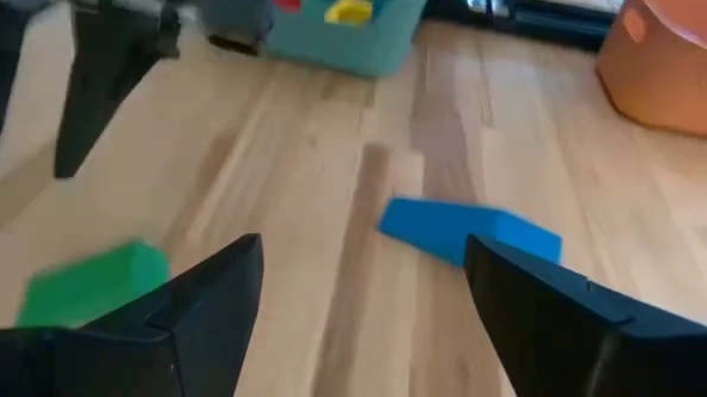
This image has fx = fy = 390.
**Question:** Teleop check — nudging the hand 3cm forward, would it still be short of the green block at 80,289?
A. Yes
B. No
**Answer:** A

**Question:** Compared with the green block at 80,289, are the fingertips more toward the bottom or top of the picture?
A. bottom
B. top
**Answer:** B

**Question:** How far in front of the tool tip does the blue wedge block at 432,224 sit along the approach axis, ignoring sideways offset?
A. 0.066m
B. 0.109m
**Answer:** B

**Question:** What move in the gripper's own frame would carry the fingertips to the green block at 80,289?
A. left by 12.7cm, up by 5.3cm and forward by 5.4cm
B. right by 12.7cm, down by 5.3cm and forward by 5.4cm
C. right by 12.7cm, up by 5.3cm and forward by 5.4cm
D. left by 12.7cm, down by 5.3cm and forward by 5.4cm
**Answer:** D

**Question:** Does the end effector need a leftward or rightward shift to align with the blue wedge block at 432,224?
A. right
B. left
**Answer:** A

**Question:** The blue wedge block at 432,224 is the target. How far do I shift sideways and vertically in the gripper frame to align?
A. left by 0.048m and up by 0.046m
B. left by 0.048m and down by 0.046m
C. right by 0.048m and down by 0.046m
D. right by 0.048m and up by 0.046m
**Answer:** C

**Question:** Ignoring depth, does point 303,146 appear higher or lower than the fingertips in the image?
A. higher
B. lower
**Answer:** A

